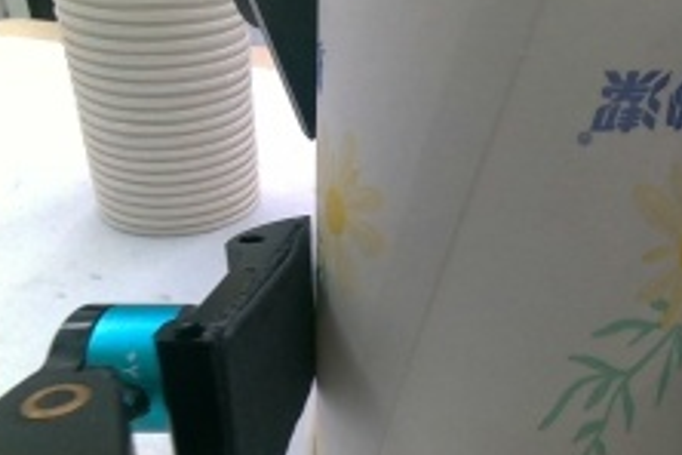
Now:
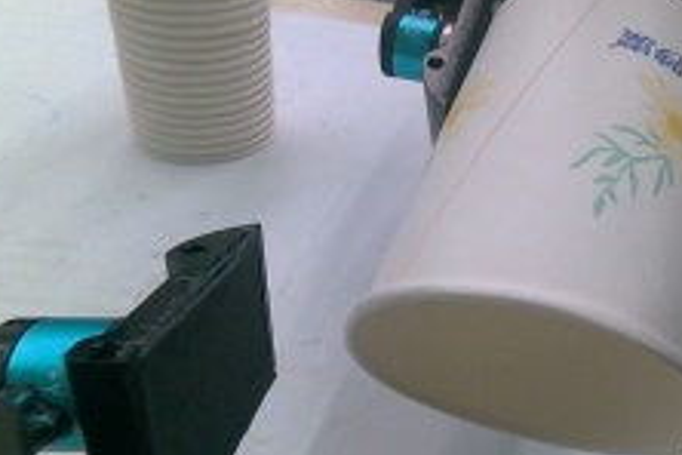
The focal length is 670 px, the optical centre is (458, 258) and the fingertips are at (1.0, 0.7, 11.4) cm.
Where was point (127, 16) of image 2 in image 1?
[85, 73]
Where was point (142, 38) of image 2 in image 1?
[102, 96]
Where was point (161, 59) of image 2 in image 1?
[123, 120]
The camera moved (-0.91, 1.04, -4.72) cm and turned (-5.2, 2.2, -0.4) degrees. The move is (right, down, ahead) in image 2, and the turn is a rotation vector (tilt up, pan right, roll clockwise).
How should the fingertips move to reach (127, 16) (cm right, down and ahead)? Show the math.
Match in image 1: (85, 73)
Lens distortion: small
Without the rotation = (85, 73) rotated by (5.2, -2.2, 0.4) degrees = (40, -2)
Shift in x = 40 − 127 = -87 px
Pixels from centre = 40 − 458 = -418 px
Depth = (focal length × move right − pixels from centre × move ahead) / shift = (670 × (-0.91) − (-418) × (-4.72)) / (-87) = (-609.7 − 1972.96) / (-87) = -2582.66 / (-87) = 29.7 cm
Right of the camera = (x − centre x) × depth / focal length = (127 − 458) × 29.7 / 670 = -14.7 cm
Down from the camera = (y − centre y) × depth / focal length = (16 − 258) × 29.7 / 670 = -10.7 cm
Offset = (right, down, depth) − fingertips = (-14.7, -10.7, 29.7) − (1.0, 0.7, 11.4) = (-15.7, -11.4, 18.3) cm
Would closing now pinch that exact spot? no
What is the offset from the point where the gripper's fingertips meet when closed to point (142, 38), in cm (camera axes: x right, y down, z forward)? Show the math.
Match in image 1: (102, 96)
Lens distortion: small
Without the rotation = (102, 96) rotated by (5.2, -2.2, 0.4) degrees = (59, 23)
Shift in x = 59 − 142 = -83 px
Pixels from centre = 59 − 458 = -399 px
Depth = (focal length × move right − pixels from centre × move ahead) / shift = (670 × (-0.91) − (-399) × (-4.72)) / (-83) = (-609.7 − 1883.28) / (-83) = -2492.98 / (-83) = 30.0 cm
Right of the camera ≈ -14.3 cm
Down from the camera ≈ -9.9 cm
Offset = (right, down, depth) − fingertips = (-14.3, -9.9, 30.0) − (1.0, 0.7, 11.4) = (-15.3, -10.6, 18.6) cm
Would closing now pinch that exact spot? no
